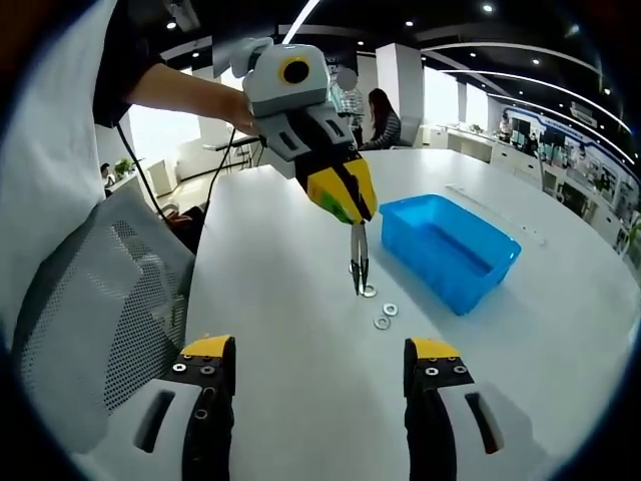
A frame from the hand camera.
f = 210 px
**Question:** What is the direct line distance between the tweezers located at (358, 256) and the spot at pixel (197, 141), in meters?
**Answer:** About 4.55 metres.

**Question:** Give the depth of the spot at pixel (355, 116) relative to the camera. I need it in meters.
**Answer:** About 2.07 metres.

**Question:** Please tell me the depth of the tweezers located at (358, 256) as seen from the camera. I need it in meters.
**Answer:** About 0.18 metres.

**Question:** How far is the spot at pixel (168, 156) from where the picture was taken, in meters?
**Answer:** About 3.12 metres.

**Question:** How far is the spot at pixel (161, 170) from where the picture was taken, in meters?
**Answer:** About 2.87 metres.

